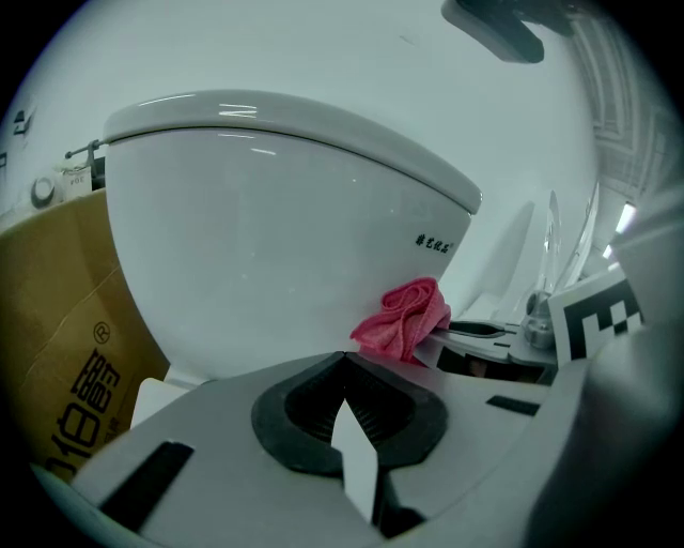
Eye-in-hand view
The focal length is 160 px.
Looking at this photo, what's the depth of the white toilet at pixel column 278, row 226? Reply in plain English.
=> 101 mm.
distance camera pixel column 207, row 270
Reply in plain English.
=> Around 105 mm.
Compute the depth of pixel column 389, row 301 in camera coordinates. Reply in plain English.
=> Pixel column 389, row 301 sits about 143 mm away.
